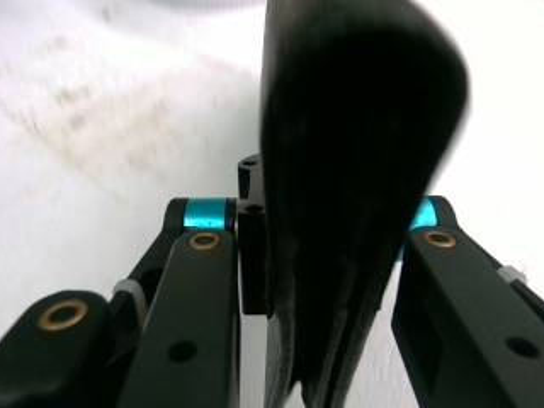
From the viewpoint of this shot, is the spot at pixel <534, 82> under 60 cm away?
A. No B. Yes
B
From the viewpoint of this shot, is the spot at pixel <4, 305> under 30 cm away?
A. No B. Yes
B
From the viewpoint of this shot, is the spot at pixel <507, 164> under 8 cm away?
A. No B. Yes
A
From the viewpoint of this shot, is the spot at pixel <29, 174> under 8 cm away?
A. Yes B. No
B
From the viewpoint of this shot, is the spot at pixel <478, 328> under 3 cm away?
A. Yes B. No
B
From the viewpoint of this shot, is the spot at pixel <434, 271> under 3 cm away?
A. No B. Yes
A
